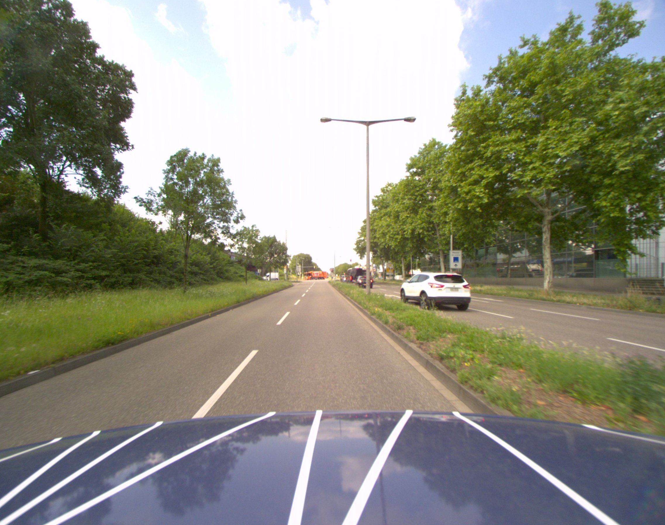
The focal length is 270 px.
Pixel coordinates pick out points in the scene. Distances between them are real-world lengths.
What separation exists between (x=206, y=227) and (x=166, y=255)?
7136mm

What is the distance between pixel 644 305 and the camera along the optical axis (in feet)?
45.3

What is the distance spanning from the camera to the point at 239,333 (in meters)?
7.76

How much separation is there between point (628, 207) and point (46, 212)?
31189 mm

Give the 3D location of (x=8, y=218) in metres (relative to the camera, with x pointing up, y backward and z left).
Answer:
(2.03, -11.65, 14.96)

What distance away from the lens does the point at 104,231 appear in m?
16.7

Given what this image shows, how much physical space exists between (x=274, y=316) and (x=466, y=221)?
15640 millimetres

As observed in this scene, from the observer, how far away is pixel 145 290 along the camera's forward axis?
15673 mm

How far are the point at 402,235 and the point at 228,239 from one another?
61.3 ft

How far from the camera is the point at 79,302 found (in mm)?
10261

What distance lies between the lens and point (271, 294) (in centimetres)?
2293

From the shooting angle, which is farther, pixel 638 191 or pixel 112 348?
pixel 638 191

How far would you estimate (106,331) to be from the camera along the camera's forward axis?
6.30 m

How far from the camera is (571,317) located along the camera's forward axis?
1114cm

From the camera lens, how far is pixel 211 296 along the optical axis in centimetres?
1629

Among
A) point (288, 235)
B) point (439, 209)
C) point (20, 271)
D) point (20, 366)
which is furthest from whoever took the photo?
point (288, 235)

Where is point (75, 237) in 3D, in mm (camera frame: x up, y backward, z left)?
(1503, -15432, 15571)

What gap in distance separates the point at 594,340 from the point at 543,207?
13.7 metres

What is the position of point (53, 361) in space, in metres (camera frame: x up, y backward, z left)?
(-1.79, -4.48, 5.08)

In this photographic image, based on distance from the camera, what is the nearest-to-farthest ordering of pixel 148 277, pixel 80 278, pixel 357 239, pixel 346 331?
pixel 346 331 < pixel 80 278 < pixel 148 277 < pixel 357 239

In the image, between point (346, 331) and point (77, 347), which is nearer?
point (77, 347)

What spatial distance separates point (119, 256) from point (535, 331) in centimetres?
1949

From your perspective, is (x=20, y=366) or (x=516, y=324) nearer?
(x=20, y=366)
